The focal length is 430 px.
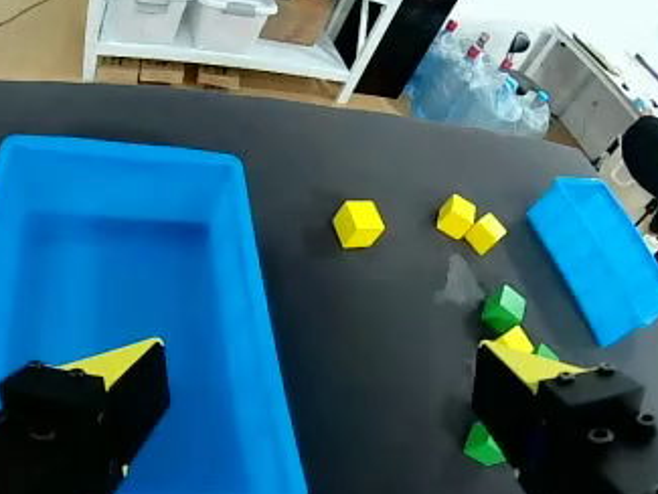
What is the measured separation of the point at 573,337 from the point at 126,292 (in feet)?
1.545

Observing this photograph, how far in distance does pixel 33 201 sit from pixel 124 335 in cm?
12.1

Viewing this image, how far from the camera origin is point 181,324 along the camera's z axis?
0.274 meters

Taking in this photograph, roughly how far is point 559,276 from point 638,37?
11.408 ft

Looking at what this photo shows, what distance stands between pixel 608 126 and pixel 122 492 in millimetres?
3133

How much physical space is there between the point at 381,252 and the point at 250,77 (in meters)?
1.489

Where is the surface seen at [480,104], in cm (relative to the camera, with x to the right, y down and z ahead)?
(65.4, -59.4, 166.6)

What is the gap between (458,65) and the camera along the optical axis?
5.658 ft

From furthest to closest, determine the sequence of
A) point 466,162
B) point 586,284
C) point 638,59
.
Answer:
point 638,59, point 466,162, point 586,284

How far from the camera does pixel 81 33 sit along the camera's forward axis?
139.0cm

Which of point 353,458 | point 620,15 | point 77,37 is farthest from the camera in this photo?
point 620,15

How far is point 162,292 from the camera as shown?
0.281 metres

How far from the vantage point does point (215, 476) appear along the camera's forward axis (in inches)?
8.95

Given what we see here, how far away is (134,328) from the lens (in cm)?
25.7

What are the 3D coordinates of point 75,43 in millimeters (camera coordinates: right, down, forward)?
(-1025, -786, 1349)

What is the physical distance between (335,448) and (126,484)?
0.139 metres

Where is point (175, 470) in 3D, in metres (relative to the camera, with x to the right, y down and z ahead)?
(-0.090, 0.137, 0.219)

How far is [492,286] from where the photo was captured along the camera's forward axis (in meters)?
0.435

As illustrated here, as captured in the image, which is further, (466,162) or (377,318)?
(466,162)

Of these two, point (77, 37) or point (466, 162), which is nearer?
point (466, 162)

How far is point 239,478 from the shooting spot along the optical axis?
23.3cm

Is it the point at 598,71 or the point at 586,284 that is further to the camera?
the point at 598,71

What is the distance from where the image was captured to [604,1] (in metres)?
2.181
